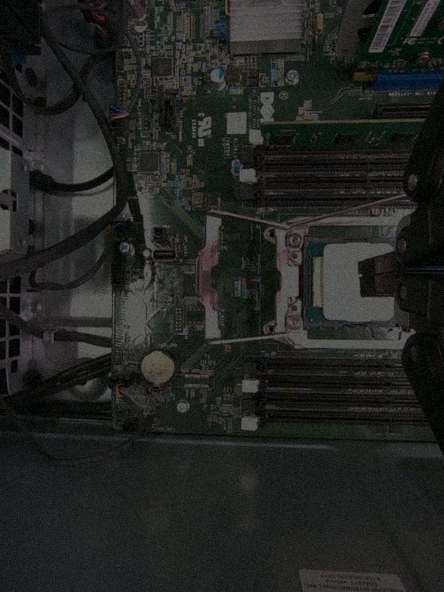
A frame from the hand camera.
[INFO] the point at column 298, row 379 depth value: 21.0 cm
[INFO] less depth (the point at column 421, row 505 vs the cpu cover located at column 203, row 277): the point at column 421, row 505
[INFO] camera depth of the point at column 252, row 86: 21.6 cm
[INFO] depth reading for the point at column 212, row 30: 21.9 cm
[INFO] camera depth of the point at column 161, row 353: 21.4 cm
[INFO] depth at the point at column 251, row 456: 19.5 cm
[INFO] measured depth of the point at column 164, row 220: 22.1 cm
